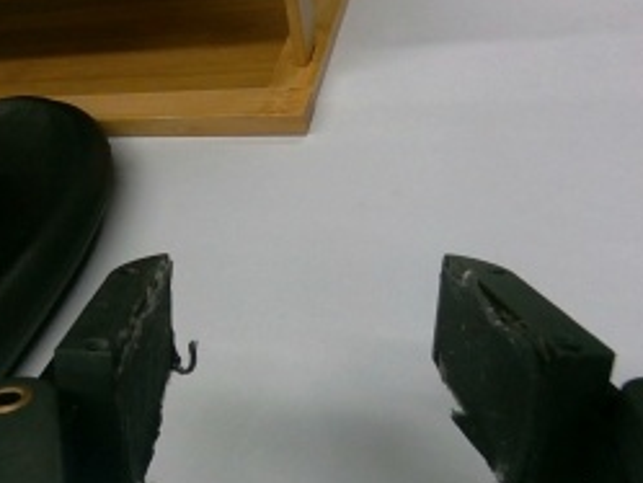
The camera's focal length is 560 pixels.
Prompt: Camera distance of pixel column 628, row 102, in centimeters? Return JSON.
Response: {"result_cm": 22}

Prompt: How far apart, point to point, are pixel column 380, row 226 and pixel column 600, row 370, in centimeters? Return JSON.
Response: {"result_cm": 12}

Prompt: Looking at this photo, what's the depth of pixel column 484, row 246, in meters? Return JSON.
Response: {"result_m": 0.18}

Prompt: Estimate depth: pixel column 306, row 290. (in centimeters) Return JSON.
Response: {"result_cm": 17}

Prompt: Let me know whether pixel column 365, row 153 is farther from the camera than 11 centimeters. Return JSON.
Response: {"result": true}

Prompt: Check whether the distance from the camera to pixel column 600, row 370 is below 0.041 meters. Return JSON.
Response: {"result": false}

